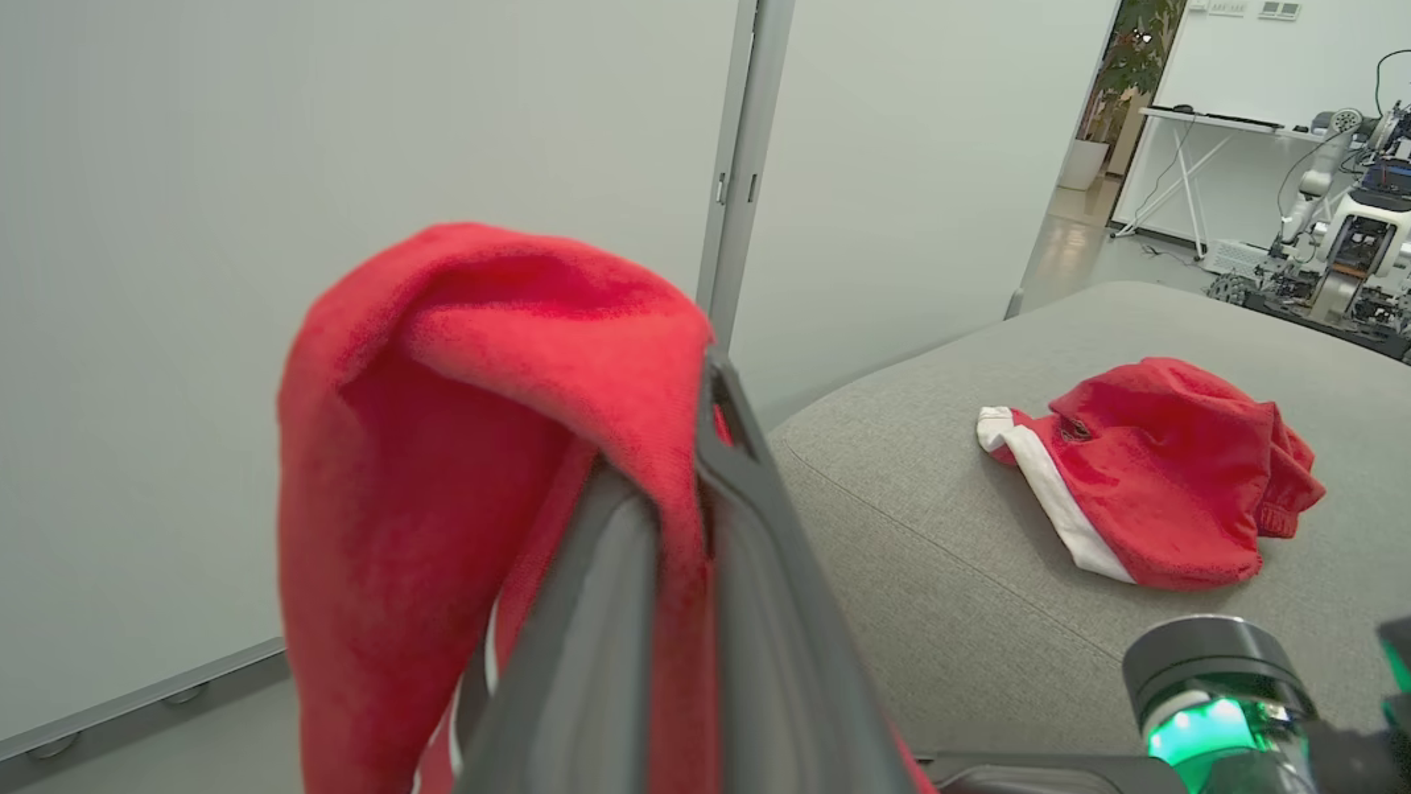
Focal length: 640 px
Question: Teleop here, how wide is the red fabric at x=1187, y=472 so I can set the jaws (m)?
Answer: The red fabric at x=1187, y=472: about 0.127 meters.

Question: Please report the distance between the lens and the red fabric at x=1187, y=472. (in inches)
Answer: I'd say 16.2 inches.

